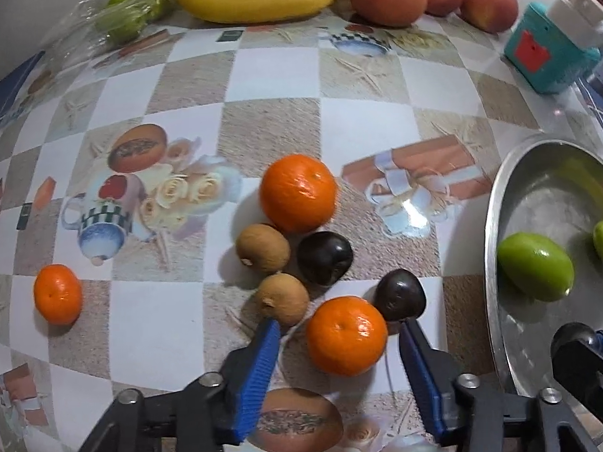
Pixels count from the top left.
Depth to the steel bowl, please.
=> 185 mm from the camera.
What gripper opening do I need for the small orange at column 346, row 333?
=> 35 mm
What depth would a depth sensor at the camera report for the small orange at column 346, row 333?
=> 117 mm, roughly.
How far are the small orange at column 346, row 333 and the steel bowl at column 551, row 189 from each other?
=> It's about 201 mm.
